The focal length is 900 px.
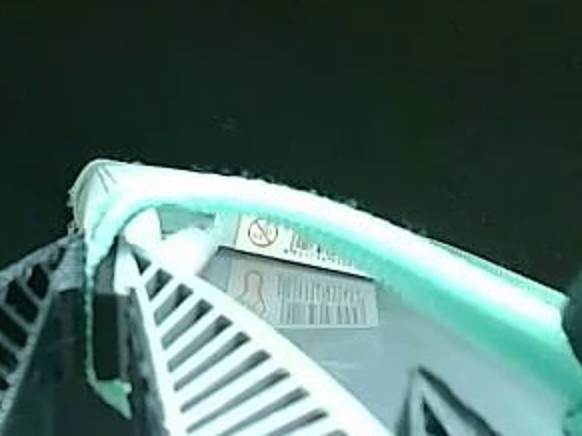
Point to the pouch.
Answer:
[341,263]

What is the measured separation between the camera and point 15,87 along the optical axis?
27.6 cm

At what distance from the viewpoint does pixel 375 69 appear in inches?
12.15

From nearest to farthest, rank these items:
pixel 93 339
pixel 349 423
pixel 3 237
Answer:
1. pixel 349 423
2. pixel 93 339
3. pixel 3 237

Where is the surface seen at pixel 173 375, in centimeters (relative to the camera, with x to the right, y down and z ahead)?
(-1.4, 1.9, 10.8)

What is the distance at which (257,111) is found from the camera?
0.30 meters

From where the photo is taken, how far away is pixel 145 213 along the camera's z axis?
0.16m

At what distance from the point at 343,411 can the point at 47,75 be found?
205mm

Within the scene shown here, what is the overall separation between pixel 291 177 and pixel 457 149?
0.06 m

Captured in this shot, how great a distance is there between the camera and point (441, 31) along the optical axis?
0.32m

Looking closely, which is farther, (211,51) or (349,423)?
(211,51)

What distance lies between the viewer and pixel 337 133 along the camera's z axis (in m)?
0.30

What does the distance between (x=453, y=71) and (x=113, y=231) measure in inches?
7.66

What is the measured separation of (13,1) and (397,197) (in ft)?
0.46

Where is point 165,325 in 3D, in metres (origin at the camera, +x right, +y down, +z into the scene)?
(-0.016, 0.014, 0.118)

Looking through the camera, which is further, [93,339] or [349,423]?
[93,339]

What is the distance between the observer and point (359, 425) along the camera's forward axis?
10.1cm

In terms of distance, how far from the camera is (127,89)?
285mm
